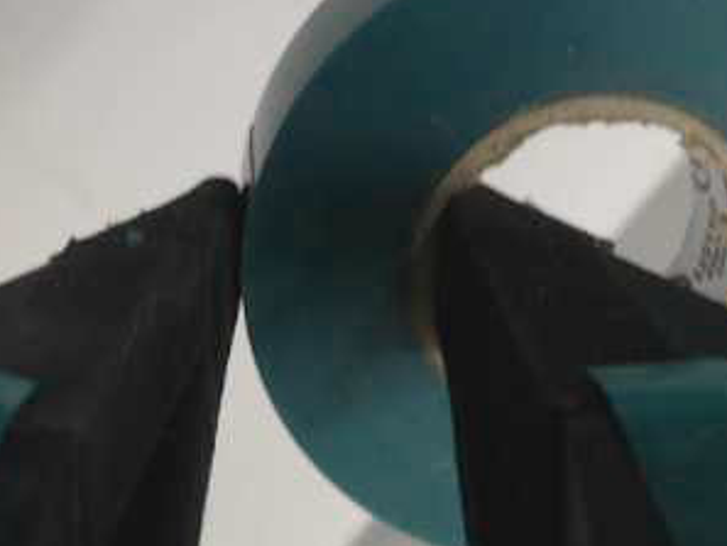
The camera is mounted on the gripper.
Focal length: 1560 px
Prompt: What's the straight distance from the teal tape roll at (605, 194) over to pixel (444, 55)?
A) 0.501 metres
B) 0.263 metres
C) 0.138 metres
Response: C) 0.138 metres

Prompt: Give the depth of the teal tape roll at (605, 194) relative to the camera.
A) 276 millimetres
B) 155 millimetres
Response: A) 276 millimetres

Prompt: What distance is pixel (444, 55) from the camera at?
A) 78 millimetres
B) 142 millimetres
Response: B) 142 millimetres

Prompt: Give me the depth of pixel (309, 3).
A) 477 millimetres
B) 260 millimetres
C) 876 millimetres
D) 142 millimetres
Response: B) 260 millimetres

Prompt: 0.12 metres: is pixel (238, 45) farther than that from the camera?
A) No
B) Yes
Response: B) Yes

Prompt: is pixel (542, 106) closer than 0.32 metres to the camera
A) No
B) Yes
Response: B) Yes

